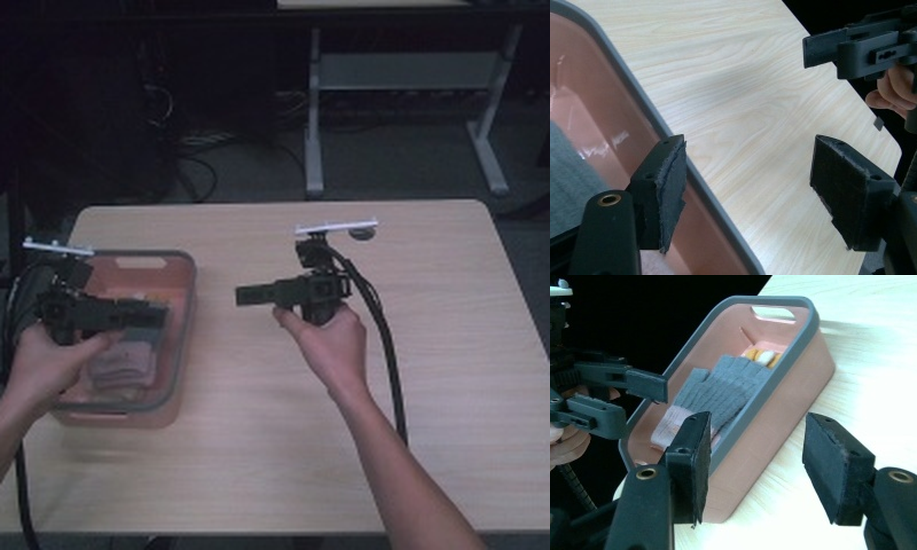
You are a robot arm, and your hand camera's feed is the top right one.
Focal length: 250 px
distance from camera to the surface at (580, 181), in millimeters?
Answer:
147 mm
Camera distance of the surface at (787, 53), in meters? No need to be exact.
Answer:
0.50 m
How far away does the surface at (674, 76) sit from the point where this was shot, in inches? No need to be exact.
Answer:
12 in
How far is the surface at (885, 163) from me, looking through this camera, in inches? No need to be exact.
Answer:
20 in
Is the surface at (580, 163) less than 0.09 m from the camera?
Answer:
No
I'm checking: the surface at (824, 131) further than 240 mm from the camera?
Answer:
Yes
